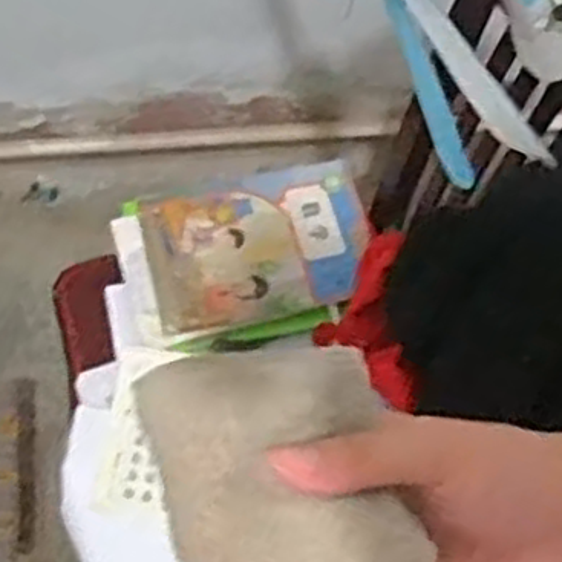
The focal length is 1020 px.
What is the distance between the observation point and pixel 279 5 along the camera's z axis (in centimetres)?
143.3

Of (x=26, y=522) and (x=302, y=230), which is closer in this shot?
(x=302, y=230)

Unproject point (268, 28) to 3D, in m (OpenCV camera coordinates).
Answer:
(-0.018, -0.357, 1.462)

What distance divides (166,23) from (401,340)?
64.0 centimetres

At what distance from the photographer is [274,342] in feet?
3.70

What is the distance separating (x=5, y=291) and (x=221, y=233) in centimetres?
57.4

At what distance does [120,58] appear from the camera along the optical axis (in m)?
1.46

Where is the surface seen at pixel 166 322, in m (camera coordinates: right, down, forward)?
(-0.127, 0.046, 1.117)

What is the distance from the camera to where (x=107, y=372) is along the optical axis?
3.682 ft

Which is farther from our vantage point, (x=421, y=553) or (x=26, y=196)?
(x=26, y=196)

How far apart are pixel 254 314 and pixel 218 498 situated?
797 mm

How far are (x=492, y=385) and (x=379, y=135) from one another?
0.68 meters

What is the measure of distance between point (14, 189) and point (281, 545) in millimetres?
1388

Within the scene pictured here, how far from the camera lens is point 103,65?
4.806 ft

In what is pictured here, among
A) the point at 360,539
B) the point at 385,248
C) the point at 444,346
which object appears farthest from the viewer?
the point at 385,248

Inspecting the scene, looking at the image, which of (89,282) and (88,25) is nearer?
(89,282)

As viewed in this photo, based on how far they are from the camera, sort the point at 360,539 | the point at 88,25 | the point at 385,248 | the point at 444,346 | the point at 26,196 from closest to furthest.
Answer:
the point at 360,539 → the point at 444,346 → the point at 385,248 → the point at 88,25 → the point at 26,196

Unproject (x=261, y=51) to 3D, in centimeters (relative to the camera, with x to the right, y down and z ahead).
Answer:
(-3.0, -33.2, 149.3)

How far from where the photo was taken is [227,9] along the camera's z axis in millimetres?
1428

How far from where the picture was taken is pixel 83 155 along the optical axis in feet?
5.24

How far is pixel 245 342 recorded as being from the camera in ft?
3.71

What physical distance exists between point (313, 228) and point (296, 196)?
45mm

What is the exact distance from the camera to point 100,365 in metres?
1.12
